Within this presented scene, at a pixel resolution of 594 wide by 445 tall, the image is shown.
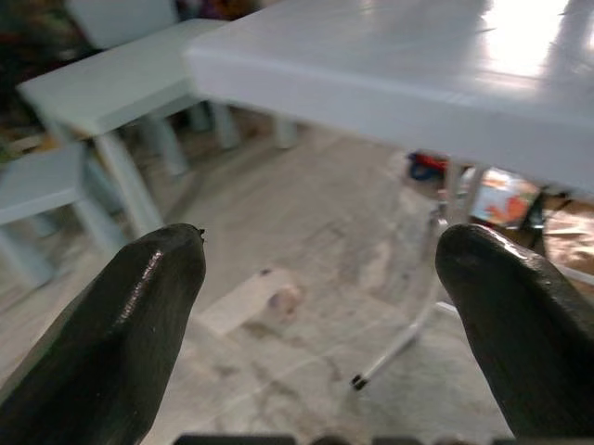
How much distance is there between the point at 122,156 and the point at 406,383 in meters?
0.89

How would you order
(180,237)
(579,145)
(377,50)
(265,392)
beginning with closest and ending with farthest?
(180,237) → (579,145) → (377,50) → (265,392)

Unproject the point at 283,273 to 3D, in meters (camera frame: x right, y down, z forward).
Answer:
(-0.048, 0.139, 1.090)

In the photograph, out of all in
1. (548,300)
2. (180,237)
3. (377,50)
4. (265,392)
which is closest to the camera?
(548,300)

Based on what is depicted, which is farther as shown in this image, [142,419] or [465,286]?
[465,286]

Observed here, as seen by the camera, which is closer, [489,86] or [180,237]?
[180,237]

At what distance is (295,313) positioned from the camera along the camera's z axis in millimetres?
990

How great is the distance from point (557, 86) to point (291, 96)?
0.17 metres

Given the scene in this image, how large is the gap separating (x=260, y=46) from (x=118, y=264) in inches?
11.25

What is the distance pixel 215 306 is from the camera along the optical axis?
1.04m

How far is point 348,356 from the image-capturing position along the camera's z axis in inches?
35.21

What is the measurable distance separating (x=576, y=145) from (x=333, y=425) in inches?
30.28

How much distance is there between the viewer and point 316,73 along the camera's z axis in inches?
10.53

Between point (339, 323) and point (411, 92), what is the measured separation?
79.3 cm

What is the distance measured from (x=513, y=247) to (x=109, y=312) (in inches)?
3.20

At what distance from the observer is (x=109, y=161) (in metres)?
0.98

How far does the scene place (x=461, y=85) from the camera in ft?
0.76

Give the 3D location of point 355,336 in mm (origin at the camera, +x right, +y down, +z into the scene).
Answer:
(136, 272, 927)

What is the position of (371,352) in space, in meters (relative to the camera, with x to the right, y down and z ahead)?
(0.169, 0.303, 0.895)

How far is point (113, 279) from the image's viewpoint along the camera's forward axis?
0.07m

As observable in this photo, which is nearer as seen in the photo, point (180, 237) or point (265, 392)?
point (180, 237)

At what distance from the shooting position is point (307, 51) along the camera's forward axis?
0.974ft

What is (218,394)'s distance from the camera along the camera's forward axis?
2.856 feet
